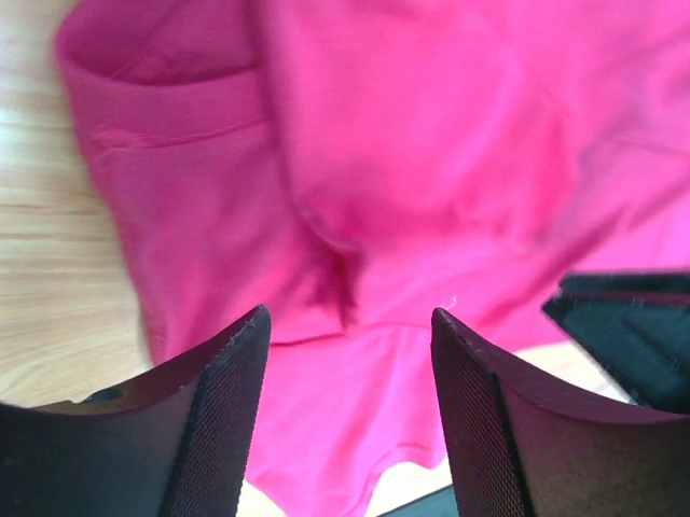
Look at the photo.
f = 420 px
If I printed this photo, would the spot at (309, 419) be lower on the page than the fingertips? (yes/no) yes
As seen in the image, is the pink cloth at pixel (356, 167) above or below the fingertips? above
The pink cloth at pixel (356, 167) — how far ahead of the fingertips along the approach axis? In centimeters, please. approx. 6.1 centimeters
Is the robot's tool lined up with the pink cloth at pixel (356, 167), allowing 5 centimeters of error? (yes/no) yes
